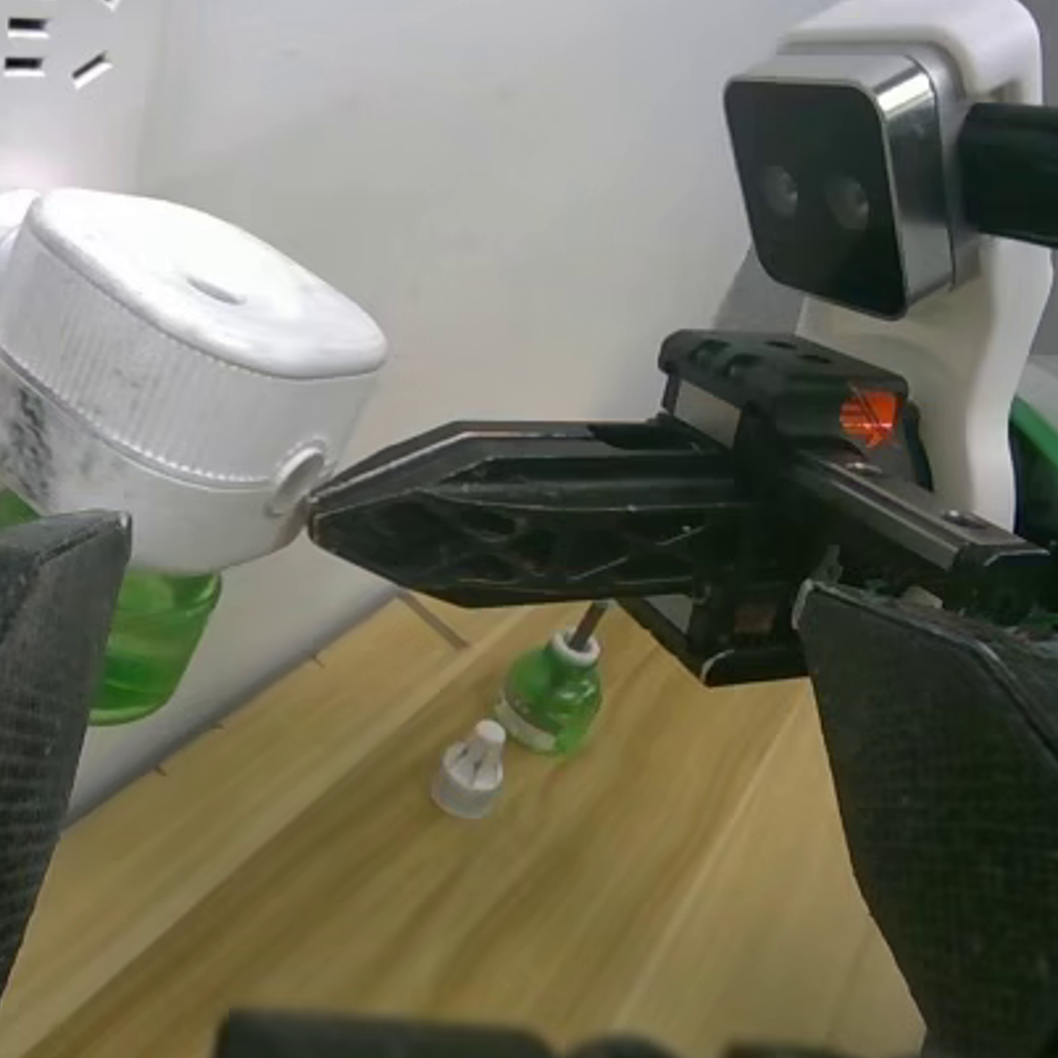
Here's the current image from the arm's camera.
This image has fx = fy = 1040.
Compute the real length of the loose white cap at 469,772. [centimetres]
4.1
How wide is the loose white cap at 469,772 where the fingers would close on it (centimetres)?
2.5
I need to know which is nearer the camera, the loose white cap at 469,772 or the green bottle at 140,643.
green bottle
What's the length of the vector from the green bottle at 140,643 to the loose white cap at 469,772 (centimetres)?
26.2
